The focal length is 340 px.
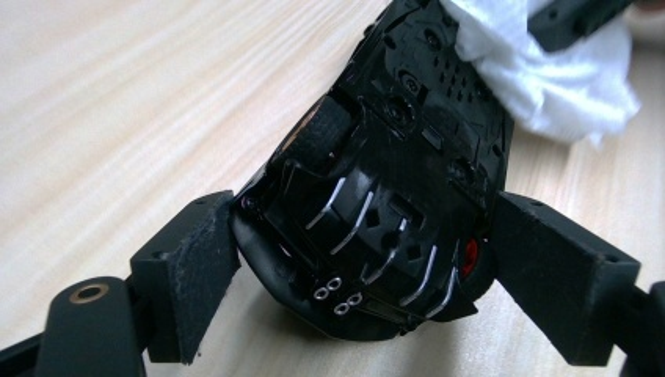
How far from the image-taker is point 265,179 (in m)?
0.079

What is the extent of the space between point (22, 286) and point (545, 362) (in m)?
0.173

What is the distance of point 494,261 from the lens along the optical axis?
8.6 centimetres

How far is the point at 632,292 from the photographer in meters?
0.059

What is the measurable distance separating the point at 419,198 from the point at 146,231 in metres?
0.102

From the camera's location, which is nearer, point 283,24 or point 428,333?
point 428,333

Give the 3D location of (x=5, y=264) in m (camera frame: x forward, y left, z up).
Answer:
(0.118, 0.114, -0.026)

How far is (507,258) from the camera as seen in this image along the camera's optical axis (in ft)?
0.271

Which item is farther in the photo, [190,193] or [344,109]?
[190,193]

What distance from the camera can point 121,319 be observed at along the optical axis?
53 mm

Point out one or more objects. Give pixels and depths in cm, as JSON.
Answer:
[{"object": "black toy car", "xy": [392, 181], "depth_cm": 7.8}]

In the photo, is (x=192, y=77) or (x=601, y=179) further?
(x=192, y=77)

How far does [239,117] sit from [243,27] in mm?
72

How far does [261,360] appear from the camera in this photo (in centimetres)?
10.4

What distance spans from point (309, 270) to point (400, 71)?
0.057m

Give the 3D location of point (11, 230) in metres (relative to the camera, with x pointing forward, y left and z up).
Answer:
(0.125, 0.119, -0.015)

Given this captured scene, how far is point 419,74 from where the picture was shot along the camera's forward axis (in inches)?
3.70

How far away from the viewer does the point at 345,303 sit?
0.257 ft
